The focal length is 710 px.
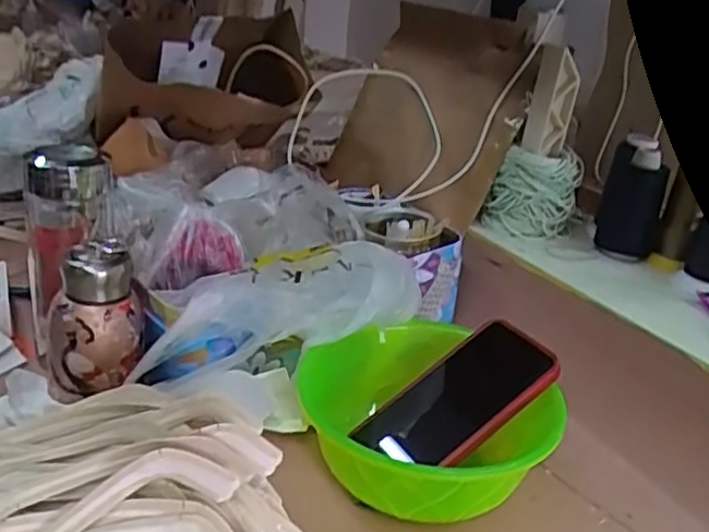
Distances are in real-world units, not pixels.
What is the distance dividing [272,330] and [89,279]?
14.2cm

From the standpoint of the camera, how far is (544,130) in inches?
29.11

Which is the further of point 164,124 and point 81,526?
point 164,124

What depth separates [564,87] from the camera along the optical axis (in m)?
0.725

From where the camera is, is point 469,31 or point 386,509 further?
point 469,31

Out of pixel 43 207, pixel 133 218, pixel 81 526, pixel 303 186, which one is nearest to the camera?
pixel 81 526

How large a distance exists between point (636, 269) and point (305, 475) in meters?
0.401

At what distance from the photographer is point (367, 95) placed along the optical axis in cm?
89.1

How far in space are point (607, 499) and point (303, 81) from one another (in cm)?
50.3

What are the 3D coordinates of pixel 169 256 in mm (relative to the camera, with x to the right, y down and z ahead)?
(-169, -8, 648)

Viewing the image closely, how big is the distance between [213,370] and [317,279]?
112 millimetres

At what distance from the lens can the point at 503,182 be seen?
760mm

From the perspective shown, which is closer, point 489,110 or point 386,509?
point 386,509

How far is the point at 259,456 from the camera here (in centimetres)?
42.3

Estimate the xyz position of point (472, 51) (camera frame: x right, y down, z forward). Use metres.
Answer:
(0.136, -0.246, 0.812)

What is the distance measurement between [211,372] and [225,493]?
0.603 ft

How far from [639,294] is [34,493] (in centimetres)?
52.4

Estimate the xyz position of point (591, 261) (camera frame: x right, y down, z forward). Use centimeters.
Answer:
(24.5, -0.5, 73.0)

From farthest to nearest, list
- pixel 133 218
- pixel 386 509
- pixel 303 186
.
pixel 303 186, pixel 133 218, pixel 386 509

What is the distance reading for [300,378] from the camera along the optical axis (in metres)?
0.543

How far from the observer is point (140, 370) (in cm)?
55.3

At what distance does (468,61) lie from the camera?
0.811m

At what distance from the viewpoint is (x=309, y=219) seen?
2.534 ft
